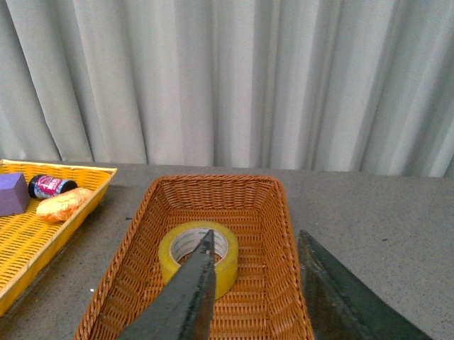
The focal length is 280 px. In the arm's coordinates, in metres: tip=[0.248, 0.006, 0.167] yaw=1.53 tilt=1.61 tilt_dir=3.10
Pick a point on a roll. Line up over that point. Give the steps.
Roll: pixel (181, 240)
Spot straight below the gripper: below the image
Offset right in the image ≈ -0.081 m
Offset up in the image ≈ 0.241 m
Image right, in the arm's axes = (cos(yaw), sin(yaw)) = (cos(1.53), sin(1.53)) = (0.041, 0.999)
Image up, in the arm's axes = (-sin(yaw), cos(yaw)) = (-0.999, 0.041)
Move = offset right × image right + offset up × image up = -0.081 × (0.041, 0.999) + 0.241 × (-0.999, 0.041) = (-0.244, -0.071) m
New position = tip + move = (0.248, 0.006) + (-0.244, -0.071) = (0.004, -0.065) m
Length of the move = √((-0.244)² + (-0.071)²) = 0.254 m
Lined up before the move (within 0.02 m)? 0.254 ≥ 0.02, so no
